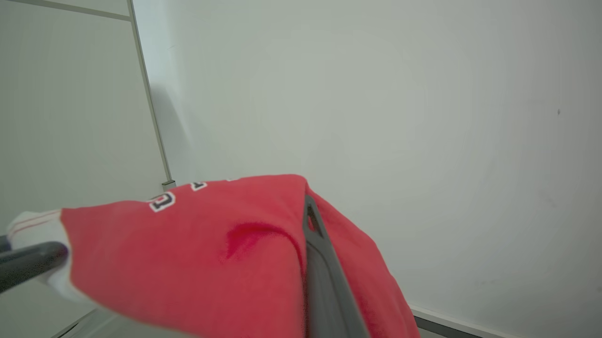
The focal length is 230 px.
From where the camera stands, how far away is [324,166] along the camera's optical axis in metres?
0.63

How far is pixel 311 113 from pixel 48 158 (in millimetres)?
684

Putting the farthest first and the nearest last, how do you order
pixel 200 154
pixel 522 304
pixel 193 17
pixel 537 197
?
pixel 200 154 > pixel 193 17 > pixel 522 304 > pixel 537 197

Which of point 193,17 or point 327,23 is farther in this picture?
point 193,17

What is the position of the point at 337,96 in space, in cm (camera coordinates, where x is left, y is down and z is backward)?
(-9.5, -22.0, -55.0)

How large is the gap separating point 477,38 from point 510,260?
0.46 m

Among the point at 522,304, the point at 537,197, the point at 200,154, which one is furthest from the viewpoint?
the point at 200,154

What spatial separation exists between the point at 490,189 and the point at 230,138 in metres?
0.72

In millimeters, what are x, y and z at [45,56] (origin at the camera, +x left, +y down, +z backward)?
(626, -326, -527)

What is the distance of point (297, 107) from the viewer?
61.6 cm

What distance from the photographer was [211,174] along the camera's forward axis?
2.918 feet

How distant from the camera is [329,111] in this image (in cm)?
57.4

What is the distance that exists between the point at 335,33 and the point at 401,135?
273mm

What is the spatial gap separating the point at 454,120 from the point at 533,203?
0.730 ft

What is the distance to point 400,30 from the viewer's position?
442mm

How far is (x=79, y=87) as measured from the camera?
1.955ft

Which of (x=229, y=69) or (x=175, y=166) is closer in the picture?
(x=229, y=69)

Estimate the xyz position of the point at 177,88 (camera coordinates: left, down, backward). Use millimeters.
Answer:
(442, -361, -827)

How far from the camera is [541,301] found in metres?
0.47

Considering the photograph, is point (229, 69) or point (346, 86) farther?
point (229, 69)

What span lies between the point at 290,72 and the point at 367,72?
201 millimetres

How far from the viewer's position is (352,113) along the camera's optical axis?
1.798 feet

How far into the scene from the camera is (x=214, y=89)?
2.427 feet
